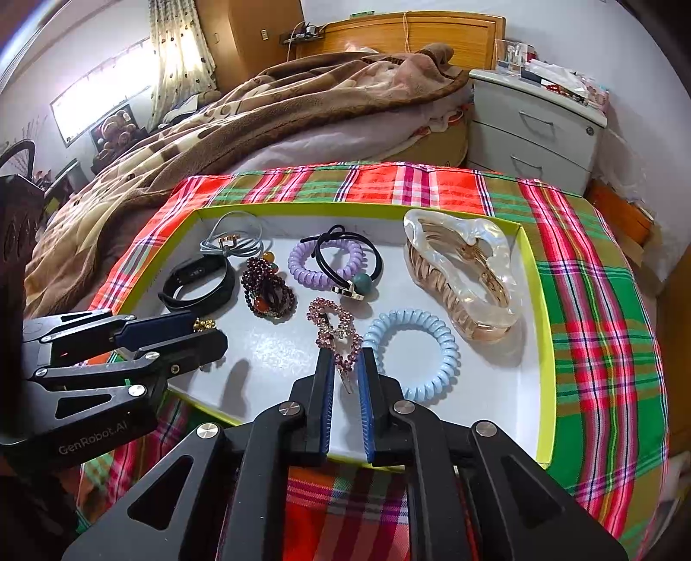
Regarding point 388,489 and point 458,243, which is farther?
point 458,243

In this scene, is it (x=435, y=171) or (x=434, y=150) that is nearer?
(x=435, y=171)

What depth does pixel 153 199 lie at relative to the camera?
36.2 centimetres

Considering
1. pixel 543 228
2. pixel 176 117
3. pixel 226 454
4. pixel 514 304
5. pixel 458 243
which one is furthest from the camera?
pixel 176 117

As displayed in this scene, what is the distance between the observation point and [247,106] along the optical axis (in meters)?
0.756

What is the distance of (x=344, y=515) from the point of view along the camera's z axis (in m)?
0.094

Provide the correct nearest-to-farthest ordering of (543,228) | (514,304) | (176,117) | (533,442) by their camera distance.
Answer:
(533,442), (514,304), (543,228), (176,117)

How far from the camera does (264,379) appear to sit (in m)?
0.143

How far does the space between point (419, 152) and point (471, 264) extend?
59.0 centimetres

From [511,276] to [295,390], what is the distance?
12.0cm

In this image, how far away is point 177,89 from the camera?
4.812 ft

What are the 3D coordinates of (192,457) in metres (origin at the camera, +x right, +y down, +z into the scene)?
(-0.040, 0.045, 0.052)

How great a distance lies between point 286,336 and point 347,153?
451 mm

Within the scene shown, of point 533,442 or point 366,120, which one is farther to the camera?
point 366,120

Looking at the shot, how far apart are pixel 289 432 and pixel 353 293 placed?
10.5 cm

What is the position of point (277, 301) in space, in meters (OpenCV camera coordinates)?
(-0.041, 0.007, 0.163)

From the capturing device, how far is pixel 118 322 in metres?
0.120

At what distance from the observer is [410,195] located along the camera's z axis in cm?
22.3

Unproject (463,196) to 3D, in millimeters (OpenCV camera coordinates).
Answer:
(111, -87, 217)

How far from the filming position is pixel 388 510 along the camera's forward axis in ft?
0.306

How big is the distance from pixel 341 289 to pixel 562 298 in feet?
0.533

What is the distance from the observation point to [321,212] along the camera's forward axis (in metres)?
0.192

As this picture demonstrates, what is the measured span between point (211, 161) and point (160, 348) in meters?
0.442
